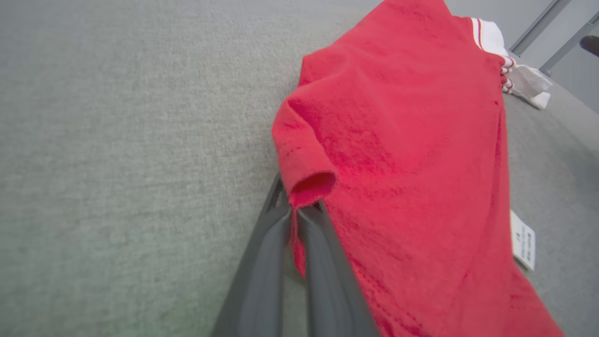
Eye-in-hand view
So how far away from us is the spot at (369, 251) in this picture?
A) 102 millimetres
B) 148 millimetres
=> A
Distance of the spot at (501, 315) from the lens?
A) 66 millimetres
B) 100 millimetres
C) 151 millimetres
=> B
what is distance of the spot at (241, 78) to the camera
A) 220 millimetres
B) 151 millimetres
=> B
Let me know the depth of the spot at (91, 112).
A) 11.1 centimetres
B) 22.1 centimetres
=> A
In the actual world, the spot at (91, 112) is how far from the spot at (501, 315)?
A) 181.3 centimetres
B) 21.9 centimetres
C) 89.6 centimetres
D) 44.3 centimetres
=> B
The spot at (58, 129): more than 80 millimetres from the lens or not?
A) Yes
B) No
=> A
